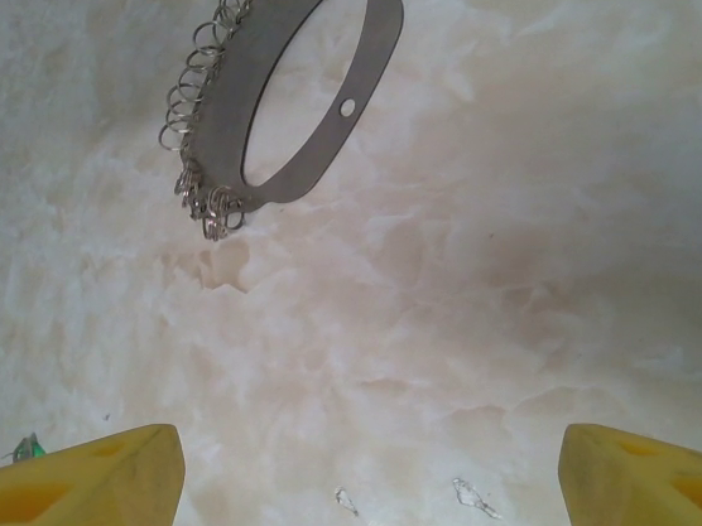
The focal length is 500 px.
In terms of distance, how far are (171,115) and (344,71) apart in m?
0.138

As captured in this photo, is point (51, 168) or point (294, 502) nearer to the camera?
point (294, 502)

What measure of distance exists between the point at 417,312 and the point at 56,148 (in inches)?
14.52

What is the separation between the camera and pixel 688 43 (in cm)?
14.6

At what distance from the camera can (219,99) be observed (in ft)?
0.934

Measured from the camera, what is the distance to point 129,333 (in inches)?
11.79

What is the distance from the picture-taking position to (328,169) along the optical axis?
226 mm

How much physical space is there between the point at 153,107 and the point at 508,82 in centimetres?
24.3

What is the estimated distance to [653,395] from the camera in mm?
136

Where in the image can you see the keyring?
(375, 61)

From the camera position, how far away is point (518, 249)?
167mm

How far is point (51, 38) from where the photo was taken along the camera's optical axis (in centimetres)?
46.6

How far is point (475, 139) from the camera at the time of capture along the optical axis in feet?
0.603

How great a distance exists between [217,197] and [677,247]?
21.0cm

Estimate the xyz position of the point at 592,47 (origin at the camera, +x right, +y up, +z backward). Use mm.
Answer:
(82, 73, -163)

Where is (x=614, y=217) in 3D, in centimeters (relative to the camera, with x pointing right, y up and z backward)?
(8.1, 1.4, -15.0)

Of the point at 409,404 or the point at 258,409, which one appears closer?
the point at 409,404

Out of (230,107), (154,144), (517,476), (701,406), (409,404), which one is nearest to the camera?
(701,406)
